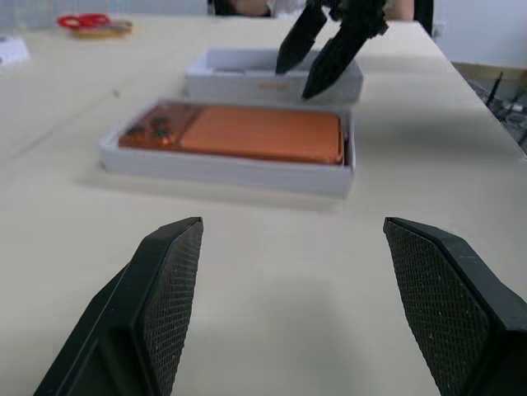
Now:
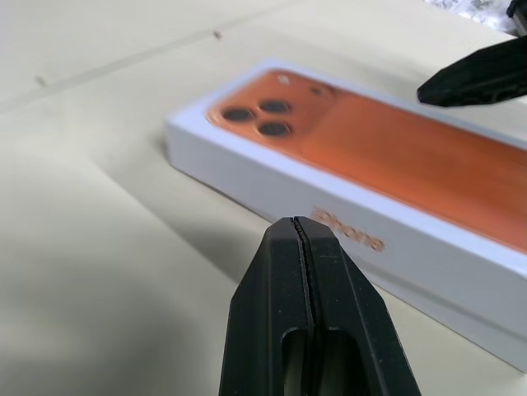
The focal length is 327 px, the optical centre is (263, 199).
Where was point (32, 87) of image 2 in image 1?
out of view
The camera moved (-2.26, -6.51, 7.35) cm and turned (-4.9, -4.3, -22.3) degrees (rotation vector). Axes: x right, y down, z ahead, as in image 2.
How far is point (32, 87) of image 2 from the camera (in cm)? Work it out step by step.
Match in image 1: out of view, so can't triangulate
Depth by eye ≈ 19.0 cm
